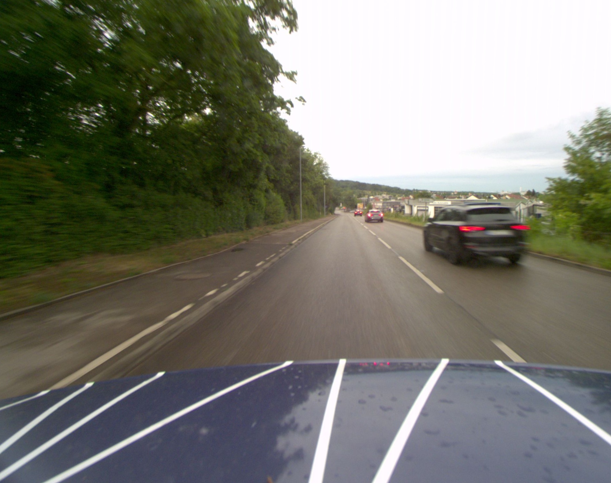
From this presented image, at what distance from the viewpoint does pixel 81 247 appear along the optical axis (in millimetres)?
8226

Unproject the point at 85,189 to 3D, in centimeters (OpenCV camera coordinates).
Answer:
(-567, -141, 863)

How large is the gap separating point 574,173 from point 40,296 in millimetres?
19415

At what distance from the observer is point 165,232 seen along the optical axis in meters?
11.7

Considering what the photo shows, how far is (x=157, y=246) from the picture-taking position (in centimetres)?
1138

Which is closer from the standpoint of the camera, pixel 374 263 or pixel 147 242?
pixel 374 263

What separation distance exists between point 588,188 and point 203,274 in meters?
17.7

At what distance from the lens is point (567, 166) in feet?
43.1

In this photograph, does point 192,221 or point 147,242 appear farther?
point 192,221

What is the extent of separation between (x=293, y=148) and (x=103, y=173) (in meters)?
24.8

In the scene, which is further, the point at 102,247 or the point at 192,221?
the point at 192,221

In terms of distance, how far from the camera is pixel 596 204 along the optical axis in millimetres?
10464

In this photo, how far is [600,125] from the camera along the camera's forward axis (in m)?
13.0

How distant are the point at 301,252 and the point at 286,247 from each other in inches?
48.5

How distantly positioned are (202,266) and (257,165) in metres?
9.82

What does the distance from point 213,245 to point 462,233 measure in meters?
9.72

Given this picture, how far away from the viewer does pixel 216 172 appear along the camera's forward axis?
2197 centimetres

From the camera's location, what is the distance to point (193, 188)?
17.9 metres

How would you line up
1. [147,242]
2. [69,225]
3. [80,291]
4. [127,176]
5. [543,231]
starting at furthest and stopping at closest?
[127,176] → [147,242] → [69,225] → [80,291] → [543,231]

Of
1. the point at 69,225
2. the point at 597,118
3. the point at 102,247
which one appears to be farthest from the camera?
the point at 597,118

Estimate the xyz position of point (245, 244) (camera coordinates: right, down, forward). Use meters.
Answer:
(-2.61, 0.08, 14.34)

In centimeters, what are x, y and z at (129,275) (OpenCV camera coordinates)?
(-395, 72, 764)

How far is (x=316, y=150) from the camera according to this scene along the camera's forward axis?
49315 mm
